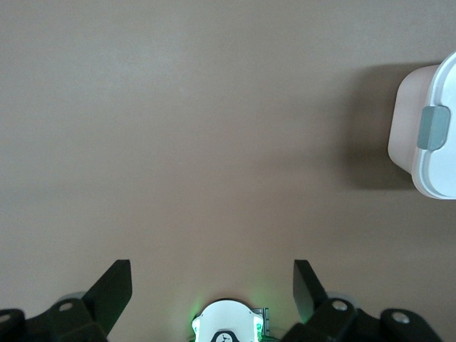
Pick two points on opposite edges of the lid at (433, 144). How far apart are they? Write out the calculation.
True size ≈ 18.5 cm
Opposite edges: (433, 78), (433, 197)
Size in pixels = 197 − 78 = 119 px
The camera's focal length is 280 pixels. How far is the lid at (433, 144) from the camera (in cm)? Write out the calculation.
Depth = focal length × true size ÷ size in pixels = 280 × 18.5 ÷ 119 = 43.5 cm
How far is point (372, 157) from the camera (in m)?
0.578
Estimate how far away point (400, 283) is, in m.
0.666
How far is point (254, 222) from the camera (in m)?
0.631
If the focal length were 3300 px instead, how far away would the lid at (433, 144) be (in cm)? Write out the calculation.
Depth = focal length × true size ÷ size in pixels = 3300 × 18.5 ÷ 119 = 513.0 cm
